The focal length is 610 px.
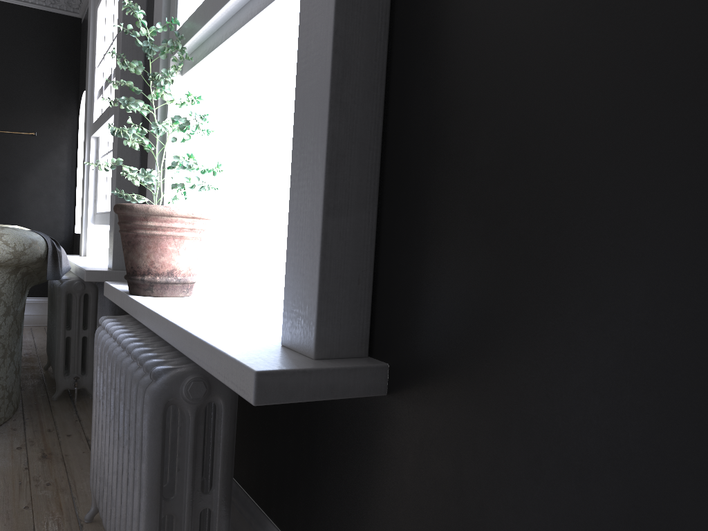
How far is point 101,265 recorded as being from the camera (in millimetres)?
4027

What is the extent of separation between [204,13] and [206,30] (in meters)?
0.06

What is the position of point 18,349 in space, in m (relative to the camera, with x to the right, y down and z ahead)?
(-2.02, 0.43, 3.69)

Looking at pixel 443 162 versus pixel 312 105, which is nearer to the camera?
pixel 443 162

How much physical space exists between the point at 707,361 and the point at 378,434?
74 centimetres

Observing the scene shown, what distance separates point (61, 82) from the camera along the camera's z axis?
6.93 metres

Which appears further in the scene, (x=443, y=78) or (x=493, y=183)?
(x=443, y=78)

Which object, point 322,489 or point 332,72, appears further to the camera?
point 322,489

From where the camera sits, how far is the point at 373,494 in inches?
52.3

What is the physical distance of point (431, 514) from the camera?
3.77 feet

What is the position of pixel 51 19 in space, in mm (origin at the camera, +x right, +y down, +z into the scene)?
(-3370, -2875, 6830)

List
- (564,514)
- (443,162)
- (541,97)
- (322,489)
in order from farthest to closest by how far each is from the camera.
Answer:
(322,489) → (443,162) → (541,97) → (564,514)

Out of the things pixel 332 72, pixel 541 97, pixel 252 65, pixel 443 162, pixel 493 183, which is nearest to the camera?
pixel 541 97

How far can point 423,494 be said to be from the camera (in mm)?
1173

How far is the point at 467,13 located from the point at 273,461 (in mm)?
1320

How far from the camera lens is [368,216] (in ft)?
4.33

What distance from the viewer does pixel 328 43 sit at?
49.8 inches

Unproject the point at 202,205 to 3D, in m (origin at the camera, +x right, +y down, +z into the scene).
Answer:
(-0.70, -0.33, 2.84)

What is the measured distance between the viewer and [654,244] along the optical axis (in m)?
0.77

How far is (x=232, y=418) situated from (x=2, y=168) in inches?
251

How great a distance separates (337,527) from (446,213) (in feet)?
2.67

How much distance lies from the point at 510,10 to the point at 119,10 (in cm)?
339

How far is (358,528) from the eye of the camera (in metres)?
1.38
